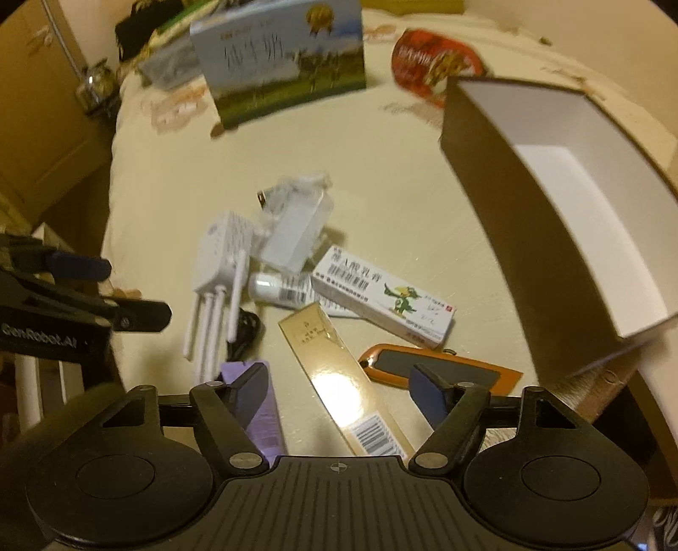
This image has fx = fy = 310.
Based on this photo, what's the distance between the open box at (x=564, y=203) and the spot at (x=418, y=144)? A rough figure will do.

~9 in

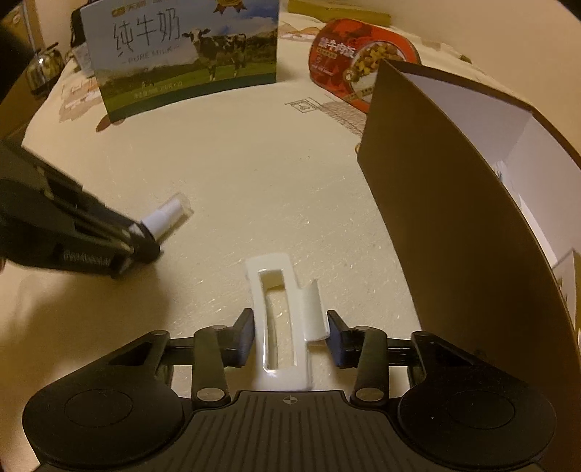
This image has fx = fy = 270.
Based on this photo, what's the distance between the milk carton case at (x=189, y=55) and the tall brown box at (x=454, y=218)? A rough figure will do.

~15 in

